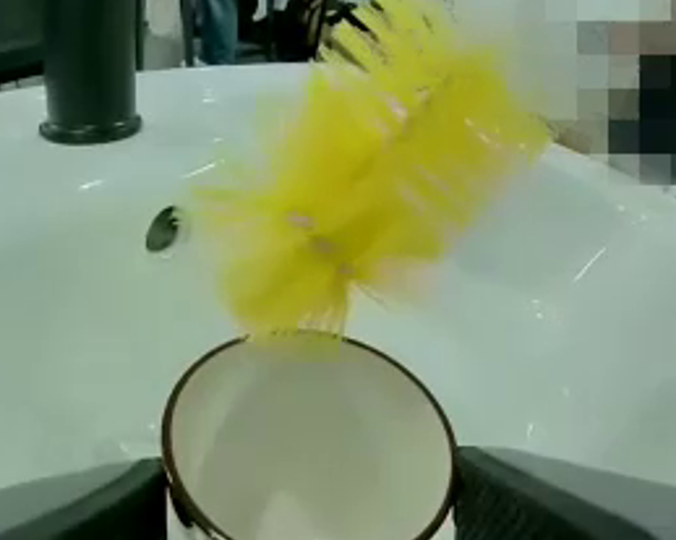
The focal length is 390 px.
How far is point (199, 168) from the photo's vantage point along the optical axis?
0.520 feet

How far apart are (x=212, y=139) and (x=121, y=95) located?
0.047 metres

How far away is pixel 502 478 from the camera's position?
0.070m

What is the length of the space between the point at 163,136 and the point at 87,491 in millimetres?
152

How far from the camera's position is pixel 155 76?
22.1 cm

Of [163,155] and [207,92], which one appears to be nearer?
[163,155]

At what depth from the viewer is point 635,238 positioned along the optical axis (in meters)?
0.254

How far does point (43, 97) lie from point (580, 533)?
254 millimetres

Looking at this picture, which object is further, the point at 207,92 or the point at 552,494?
the point at 207,92

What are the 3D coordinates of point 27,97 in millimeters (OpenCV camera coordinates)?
(-156, -89, 156)

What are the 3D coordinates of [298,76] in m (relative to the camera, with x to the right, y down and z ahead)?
(-0.031, -0.162, 0.308)

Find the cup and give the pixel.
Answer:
(311, 470)

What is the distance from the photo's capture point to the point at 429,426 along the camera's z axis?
98 millimetres

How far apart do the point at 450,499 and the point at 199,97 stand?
23.0 centimetres

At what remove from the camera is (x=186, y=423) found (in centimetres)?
7.9

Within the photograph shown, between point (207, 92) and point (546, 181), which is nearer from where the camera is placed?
point (207, 92)

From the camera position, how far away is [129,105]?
0.152m

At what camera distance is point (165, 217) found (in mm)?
136
